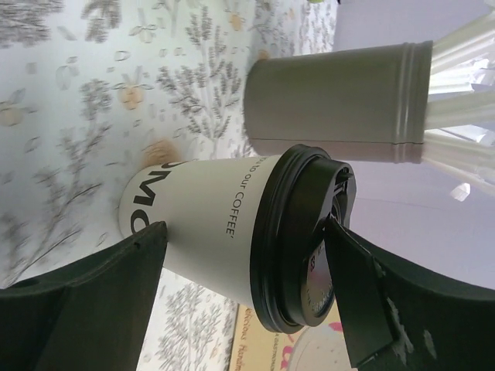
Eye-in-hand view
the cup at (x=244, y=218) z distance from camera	0.125 m.
